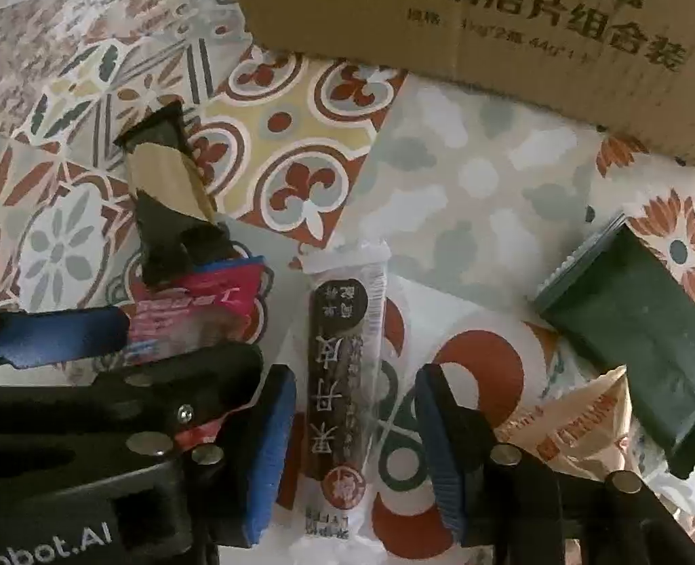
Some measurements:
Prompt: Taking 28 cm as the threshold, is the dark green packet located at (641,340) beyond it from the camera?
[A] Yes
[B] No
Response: B

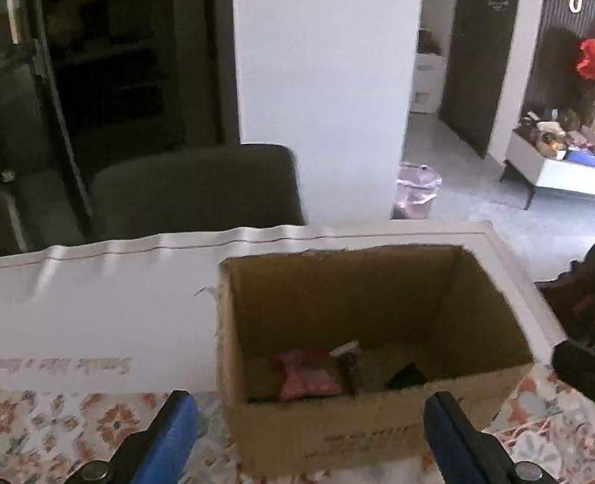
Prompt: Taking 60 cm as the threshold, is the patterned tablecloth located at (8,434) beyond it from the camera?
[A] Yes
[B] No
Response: B

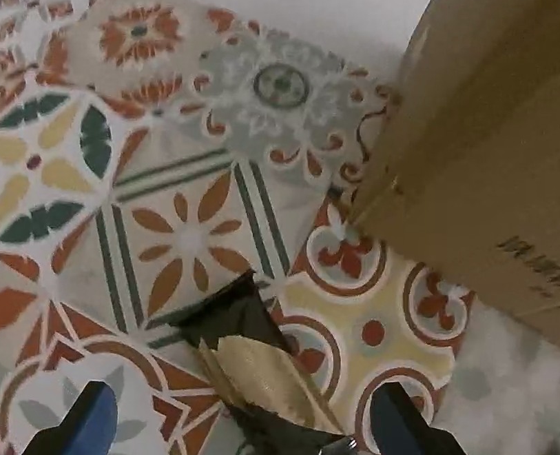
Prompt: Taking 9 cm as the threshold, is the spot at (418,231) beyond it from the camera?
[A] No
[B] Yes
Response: B

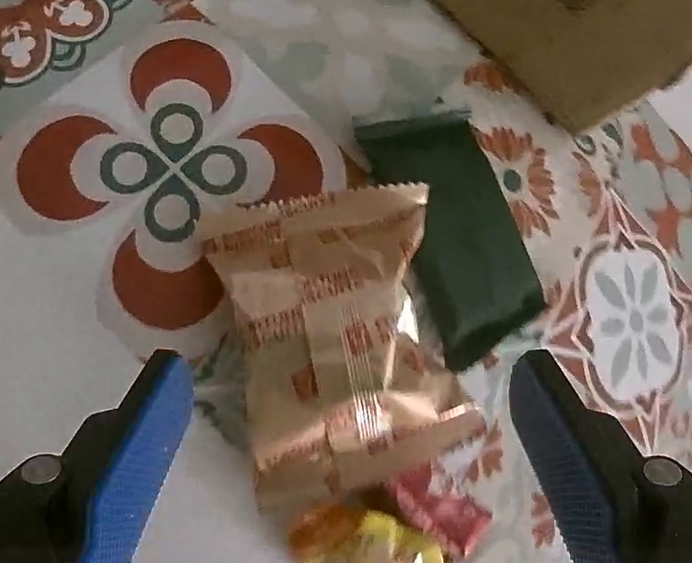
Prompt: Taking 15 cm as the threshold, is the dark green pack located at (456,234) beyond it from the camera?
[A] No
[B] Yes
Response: B

